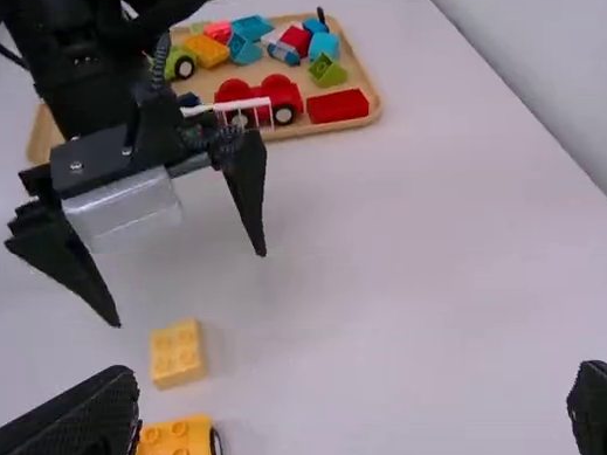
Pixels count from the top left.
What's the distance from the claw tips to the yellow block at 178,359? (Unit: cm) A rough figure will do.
26 centimetres.

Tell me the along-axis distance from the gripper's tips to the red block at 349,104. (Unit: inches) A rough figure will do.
18 inches.

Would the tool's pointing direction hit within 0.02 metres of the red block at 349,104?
No.

